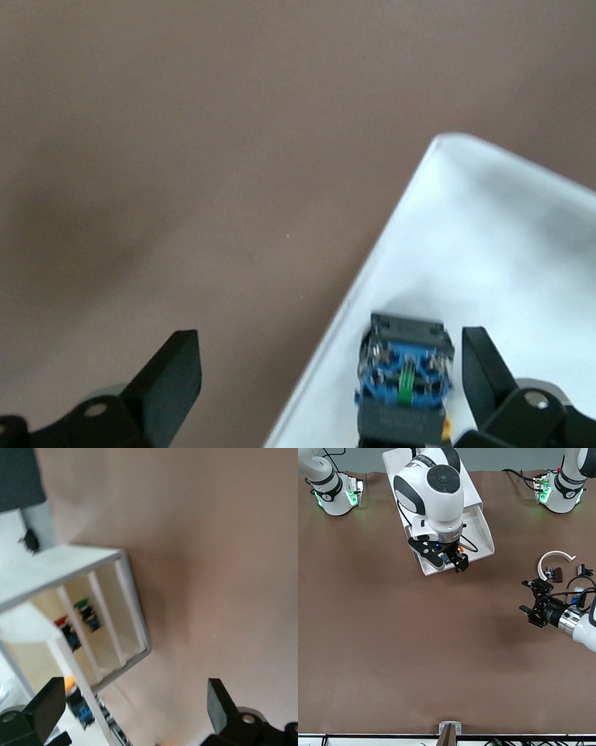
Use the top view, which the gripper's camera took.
Q: How much should the hand move in the plane perpendicular to the gripper's axis to point right at the button at (x=403, y=373)? A rough figure will do. Don't use digits.
A: right three centimetres, then down one centimetre
Q: How far from the camera would you say the button at (x=403, y=373) is? A rough figure will do. Don't use digits.
A: sixteen centimetres
